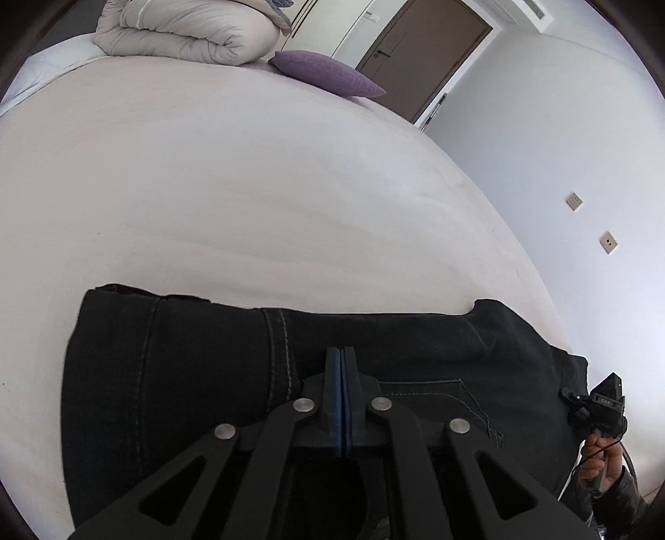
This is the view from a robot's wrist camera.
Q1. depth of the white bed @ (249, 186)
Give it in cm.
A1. 21.4

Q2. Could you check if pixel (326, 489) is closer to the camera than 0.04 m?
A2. No.

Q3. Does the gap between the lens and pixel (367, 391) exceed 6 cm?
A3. Yes.

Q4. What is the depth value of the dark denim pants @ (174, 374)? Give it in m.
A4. 0.099

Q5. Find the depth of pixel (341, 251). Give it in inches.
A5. 8.7

